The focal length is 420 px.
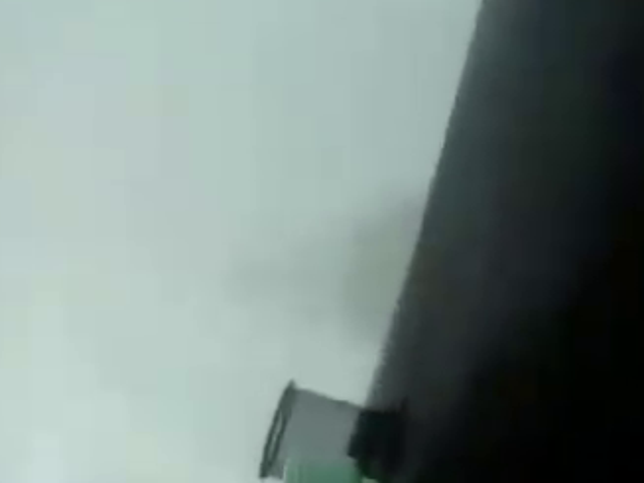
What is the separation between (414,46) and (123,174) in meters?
0.485

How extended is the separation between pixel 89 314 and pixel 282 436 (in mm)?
602

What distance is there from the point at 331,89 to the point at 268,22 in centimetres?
13.6

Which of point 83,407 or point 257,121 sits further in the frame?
point 83,407

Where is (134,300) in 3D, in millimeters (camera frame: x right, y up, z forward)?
(-337, -98, 692)

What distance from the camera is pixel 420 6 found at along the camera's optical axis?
497 millimetres

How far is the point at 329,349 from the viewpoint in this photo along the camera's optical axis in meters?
0.668

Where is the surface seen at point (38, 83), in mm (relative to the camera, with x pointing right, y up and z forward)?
(-507, 312, 594)

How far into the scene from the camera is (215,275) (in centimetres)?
65.4

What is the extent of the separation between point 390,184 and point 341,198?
0.073 metres

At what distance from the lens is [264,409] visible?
72.4 centimetres

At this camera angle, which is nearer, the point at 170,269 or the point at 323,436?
the point at 323,436

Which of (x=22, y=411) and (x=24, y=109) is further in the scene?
(x=22, y=411)

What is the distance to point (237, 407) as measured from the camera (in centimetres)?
73.1

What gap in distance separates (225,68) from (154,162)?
185 mm

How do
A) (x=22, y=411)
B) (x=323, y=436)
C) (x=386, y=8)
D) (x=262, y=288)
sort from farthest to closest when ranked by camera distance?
(x=22, y=411)
(x=262, y=288)
(x=386, y=8)
(x=323, y=436)

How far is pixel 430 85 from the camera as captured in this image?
0.530m

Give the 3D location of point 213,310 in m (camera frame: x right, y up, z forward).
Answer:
(-0.182, -0.113, 0.675)

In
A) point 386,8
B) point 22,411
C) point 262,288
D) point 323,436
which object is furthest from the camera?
point 22,411

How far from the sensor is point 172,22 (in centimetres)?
54.4

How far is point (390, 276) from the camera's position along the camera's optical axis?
61.8 centimetres

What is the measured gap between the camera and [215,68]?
22.02 inches

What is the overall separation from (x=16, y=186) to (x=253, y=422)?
26.48 inches
